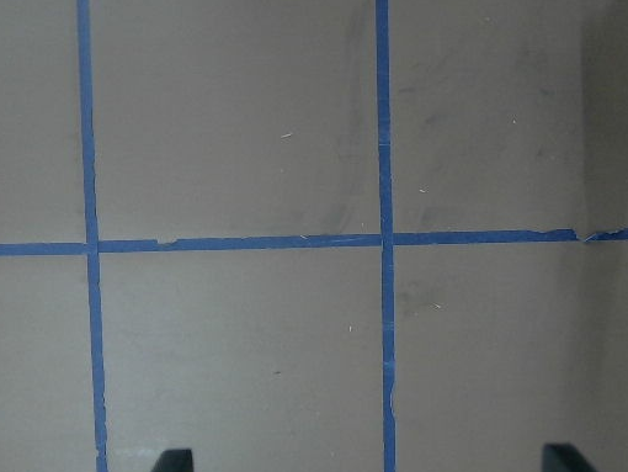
Can you tell how far point (214, 77) is from the camera?
0.467 m
camera to point (547, 382) distance pls
0.464 m
So how far is point (224, 59) from point (547, 382)?
0.372 m
distance from camera to point (317, 181)?
0.466 m
How far is point (599, 232) away from point (475, 284)?
0.107 m
